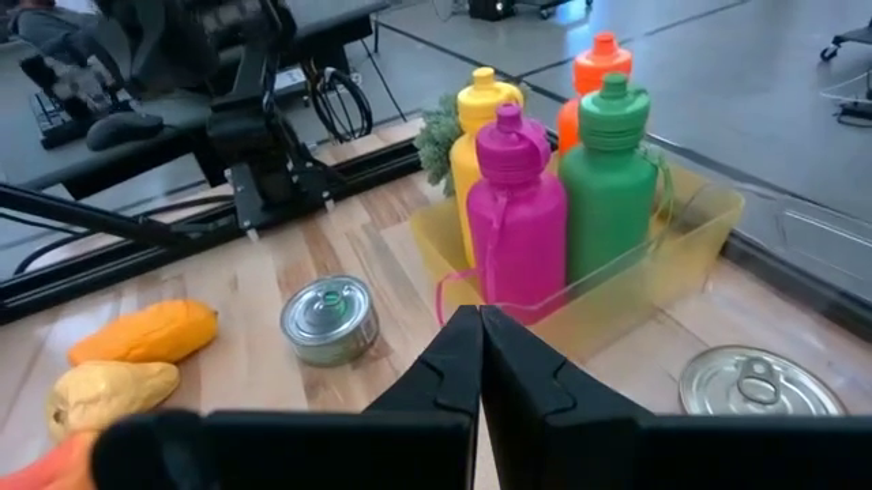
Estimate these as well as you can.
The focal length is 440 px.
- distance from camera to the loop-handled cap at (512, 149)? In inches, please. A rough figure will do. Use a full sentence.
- In camera coordinates, the loop-handled cap at (512, 149) has a depth of 11 inches.
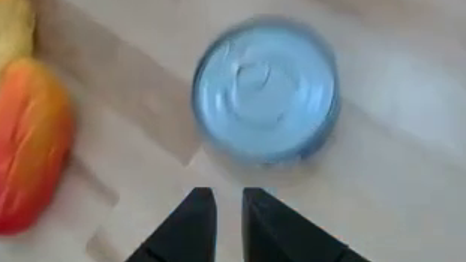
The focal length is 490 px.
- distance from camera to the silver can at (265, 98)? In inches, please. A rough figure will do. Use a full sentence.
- In camera coordinates, the silver can at (265, 98) has a depth of 11 inches.
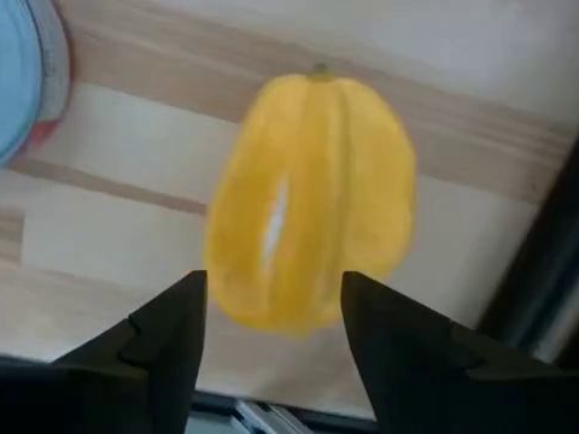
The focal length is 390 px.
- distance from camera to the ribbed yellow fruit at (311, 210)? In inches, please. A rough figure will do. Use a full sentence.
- In camera coordinates, the ribbed yellow fruit at (311, 210) has a depth of 5 inches.
